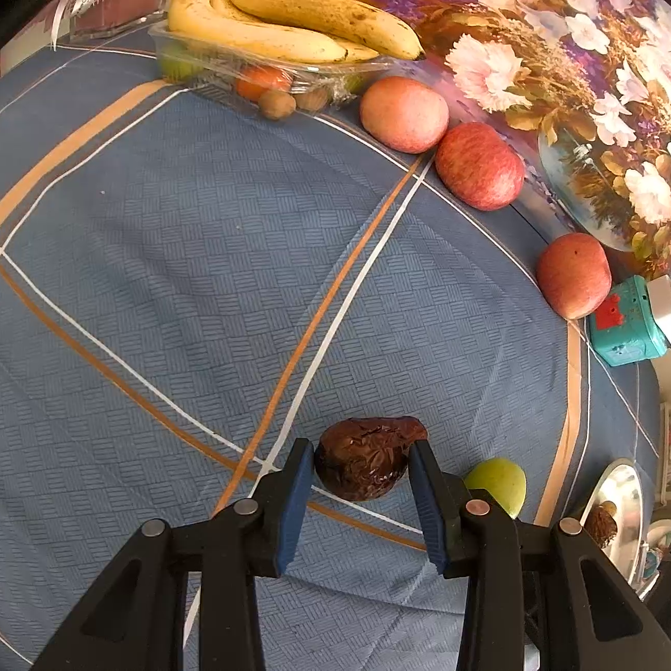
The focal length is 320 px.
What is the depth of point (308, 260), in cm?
15.3
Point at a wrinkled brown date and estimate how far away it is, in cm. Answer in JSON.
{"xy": [365, 460], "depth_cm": 10.7}
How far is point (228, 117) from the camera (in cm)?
15.3
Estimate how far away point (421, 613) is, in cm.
13.4
